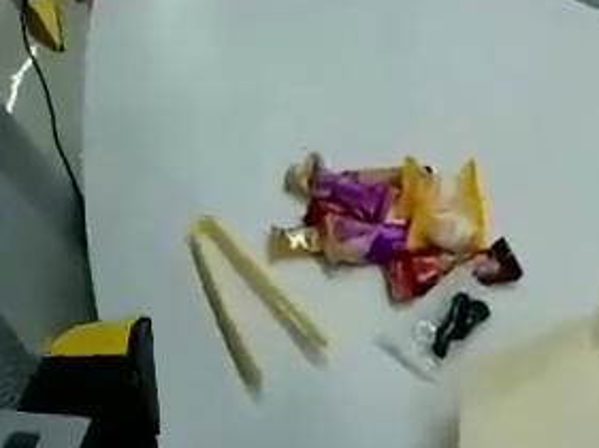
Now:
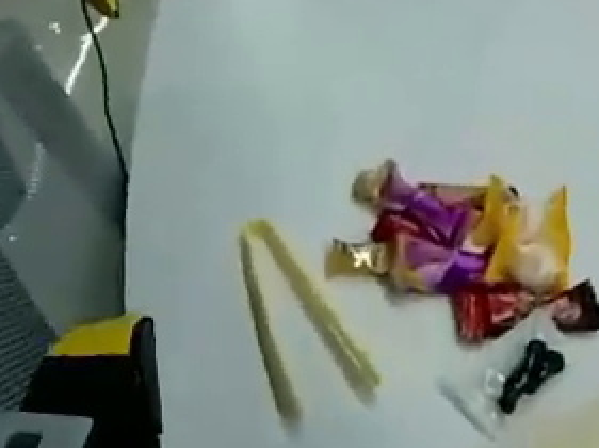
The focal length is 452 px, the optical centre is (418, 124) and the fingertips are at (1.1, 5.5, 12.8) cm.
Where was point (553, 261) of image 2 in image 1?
[467, 223]
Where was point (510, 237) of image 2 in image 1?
[426, 208]
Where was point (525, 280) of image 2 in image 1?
[443, 243]
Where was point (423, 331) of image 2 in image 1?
[358, 297]
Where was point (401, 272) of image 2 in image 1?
[332, 247]
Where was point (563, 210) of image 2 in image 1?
[474, 179]
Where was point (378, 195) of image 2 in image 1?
[306, 185]
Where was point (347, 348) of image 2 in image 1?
[295, 319]
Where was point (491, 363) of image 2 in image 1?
[421, 316]
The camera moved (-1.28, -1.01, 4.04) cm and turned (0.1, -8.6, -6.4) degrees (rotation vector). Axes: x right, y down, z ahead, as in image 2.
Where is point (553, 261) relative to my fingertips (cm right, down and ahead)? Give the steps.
Same point in image 1: (467, 223)
Lens distortion: too large to triangulate
Estimated depth: about 28.6 cm
Right of the camera: about 9.1 cm
Down from the camera: about 9.3 cm
Offset = (right, down, depth) - fingertips = (9.1, 9.3, 28.6) - (1.1, 5.5, 12.8) = (8.0, 3.8, 15.8) cm
Between the fingers? no
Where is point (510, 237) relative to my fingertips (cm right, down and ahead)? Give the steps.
Same point in image 1: (426, 208)
Lens distortion: too large to triangulate
Estimated depth: about 28.9 cm
Right of the camera: about 6.1 cm
Down from the camera: about 7.5 cm
Offset = (right, down, depth) - fingertips = (6.1, 7.5, 28.9) - (1.1, 5.5, 12.8) = (5.0, 2.0, 16.1) cm
Between the fingers? no
